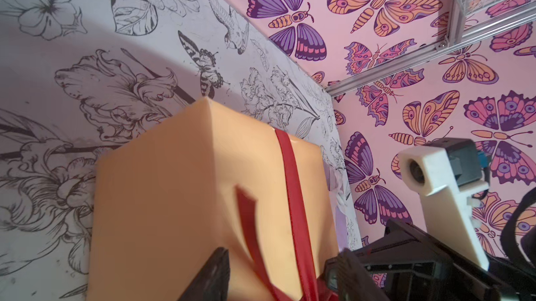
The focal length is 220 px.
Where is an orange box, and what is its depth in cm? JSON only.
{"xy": [166, 207], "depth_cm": 13.3}
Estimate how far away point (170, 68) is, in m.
0.265
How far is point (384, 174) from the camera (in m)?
0.734
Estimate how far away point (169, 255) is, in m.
0.126
